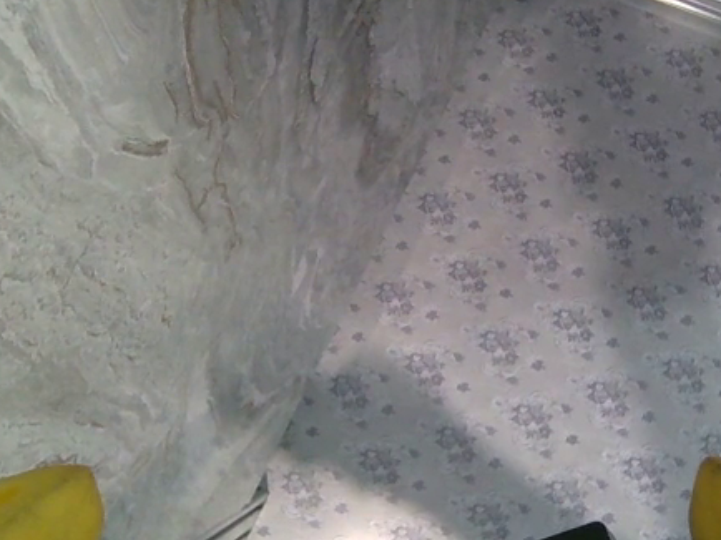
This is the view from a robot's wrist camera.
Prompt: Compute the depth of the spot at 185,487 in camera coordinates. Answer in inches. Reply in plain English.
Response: In this image, the depth of the spot at 185,487 is roughly 15.8 in.

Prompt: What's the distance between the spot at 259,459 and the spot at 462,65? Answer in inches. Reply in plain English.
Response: Between the spot at 259,459 and the spot at 462,65, the distance is 17.0 in.

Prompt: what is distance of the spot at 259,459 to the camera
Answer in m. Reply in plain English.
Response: In this image, the depth of the spot at 259,459 is roughly 0.582 m.

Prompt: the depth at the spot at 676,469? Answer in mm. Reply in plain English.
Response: The spot at 676,469 appears at a camera distance of 681 mm.

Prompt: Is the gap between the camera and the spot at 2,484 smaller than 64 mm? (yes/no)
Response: No.

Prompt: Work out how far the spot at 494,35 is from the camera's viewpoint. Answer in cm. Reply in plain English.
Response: The depth of the spot at 494,35 is 78.9 cm.

